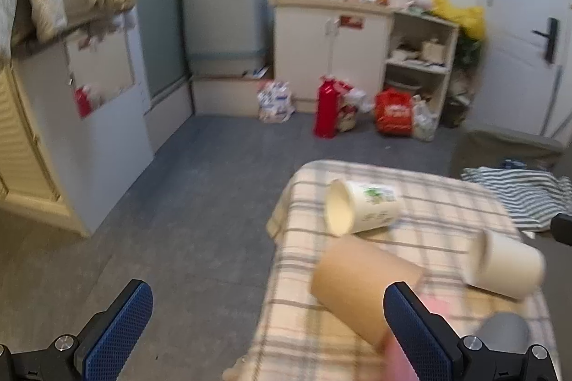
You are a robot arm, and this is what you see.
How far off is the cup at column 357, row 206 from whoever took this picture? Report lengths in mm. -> 307 millimetres
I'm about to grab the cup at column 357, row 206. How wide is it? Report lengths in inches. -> 2.3 inches
